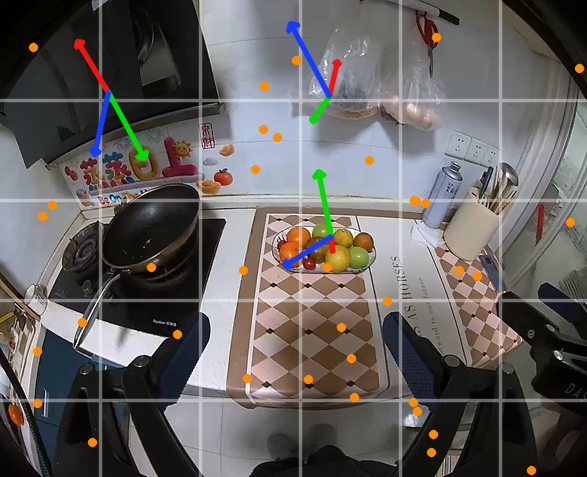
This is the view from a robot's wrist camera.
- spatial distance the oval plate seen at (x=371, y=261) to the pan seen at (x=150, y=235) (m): 0.629
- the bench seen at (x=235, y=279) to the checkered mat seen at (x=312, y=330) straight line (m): 0.229
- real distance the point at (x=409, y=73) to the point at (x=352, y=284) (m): 0.534
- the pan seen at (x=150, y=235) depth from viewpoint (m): 0.562
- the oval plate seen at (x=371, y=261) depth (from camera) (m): 0.570
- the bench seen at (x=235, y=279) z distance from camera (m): 0.549
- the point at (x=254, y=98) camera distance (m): 0.475
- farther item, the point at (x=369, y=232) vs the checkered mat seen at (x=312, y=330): point at (x=369, y=232)
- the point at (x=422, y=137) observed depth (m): 0.532
